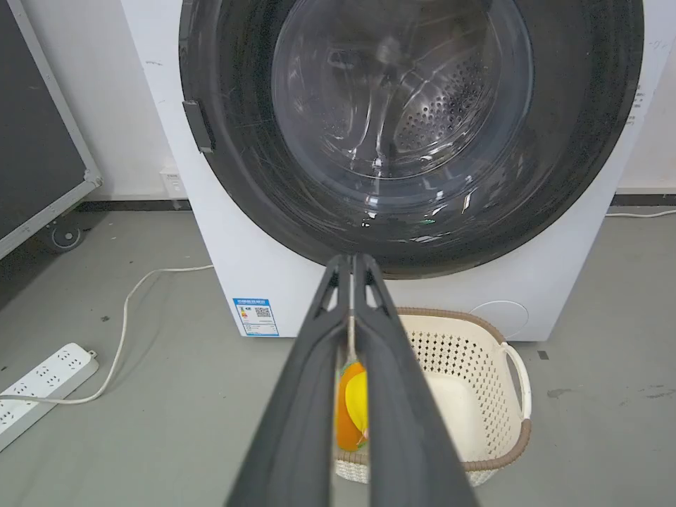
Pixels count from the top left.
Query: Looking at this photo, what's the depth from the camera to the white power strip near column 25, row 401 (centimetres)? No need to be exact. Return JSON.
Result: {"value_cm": 66}
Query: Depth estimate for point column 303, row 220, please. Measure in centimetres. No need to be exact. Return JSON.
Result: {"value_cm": 48}
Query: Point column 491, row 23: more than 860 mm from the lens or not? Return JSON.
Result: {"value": false}
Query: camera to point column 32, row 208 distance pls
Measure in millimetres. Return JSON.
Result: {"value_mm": 925}
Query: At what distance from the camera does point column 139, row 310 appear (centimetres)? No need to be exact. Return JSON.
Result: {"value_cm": 86}
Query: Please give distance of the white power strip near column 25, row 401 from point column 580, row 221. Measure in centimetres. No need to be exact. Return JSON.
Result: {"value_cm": 101}
